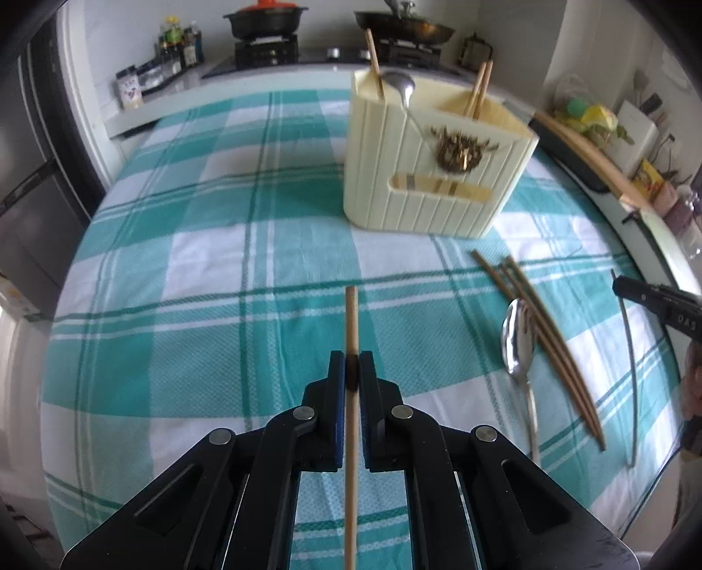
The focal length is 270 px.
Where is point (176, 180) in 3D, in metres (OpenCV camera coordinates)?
(-0.230, -0.146, 0.286)

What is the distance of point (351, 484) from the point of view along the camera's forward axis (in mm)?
106

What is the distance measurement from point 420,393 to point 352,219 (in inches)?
6.50

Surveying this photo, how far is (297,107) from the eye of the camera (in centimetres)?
41.9

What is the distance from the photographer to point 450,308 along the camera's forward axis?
0.698 feet

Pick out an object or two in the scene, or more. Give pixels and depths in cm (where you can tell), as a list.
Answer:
- cream ribbed utensil holder (420, 193): 21.4 cm
- metal spoon (518, 342): 18.3 cm
- thin stick (630, 350)
- teal checked tablecloth (219, 262): 22.0 cm
- pale wooden chopstick (351, 319): 13.6 cm

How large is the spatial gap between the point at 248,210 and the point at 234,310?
0.12 meters

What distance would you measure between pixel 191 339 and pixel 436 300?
0.20 metres

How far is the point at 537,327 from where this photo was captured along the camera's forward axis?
8.09 inches

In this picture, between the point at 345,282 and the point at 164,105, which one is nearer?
the point at 345,282

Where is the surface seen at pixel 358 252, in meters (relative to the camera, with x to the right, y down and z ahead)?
(0.008, -0.033, 0.236)

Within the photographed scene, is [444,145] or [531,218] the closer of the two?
[444,145]

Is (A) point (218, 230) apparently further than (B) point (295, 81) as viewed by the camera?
No

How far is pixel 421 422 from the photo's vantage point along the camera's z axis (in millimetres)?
68

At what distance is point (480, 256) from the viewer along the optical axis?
0.802 ft

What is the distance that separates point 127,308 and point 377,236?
0.806 ft

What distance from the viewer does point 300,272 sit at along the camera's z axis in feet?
0.73

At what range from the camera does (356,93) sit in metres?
0.16
